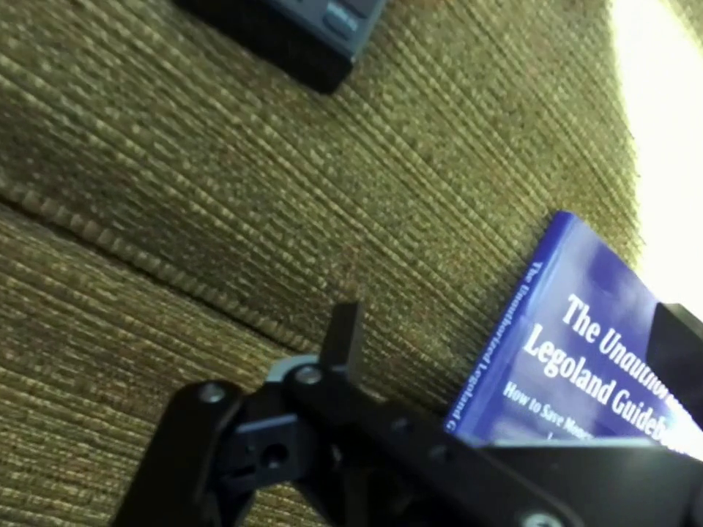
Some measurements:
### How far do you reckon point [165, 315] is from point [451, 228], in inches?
3.5

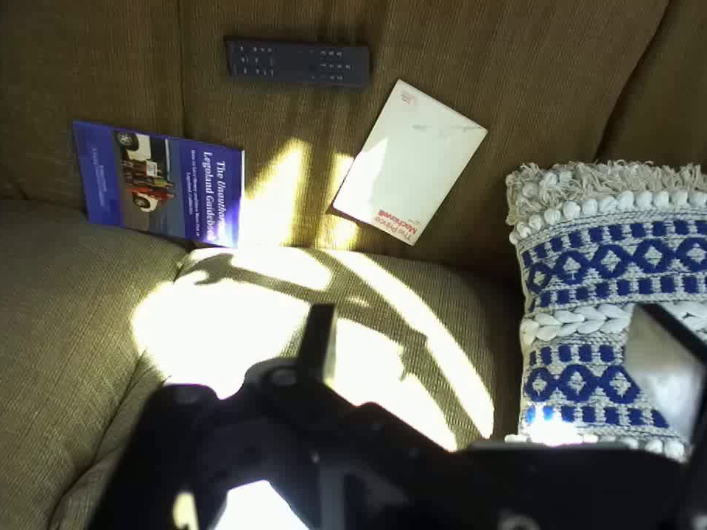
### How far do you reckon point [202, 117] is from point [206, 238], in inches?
7.0

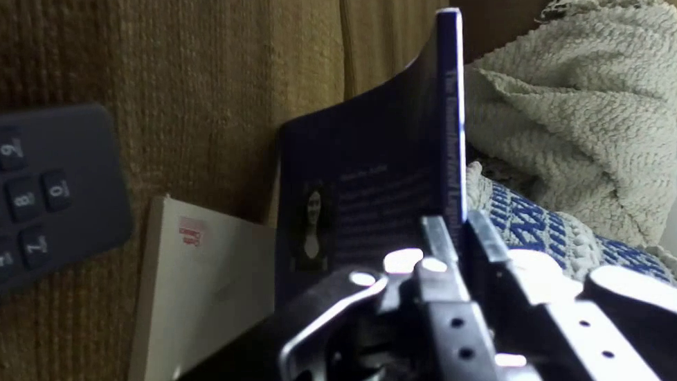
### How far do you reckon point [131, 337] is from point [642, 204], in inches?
35.6

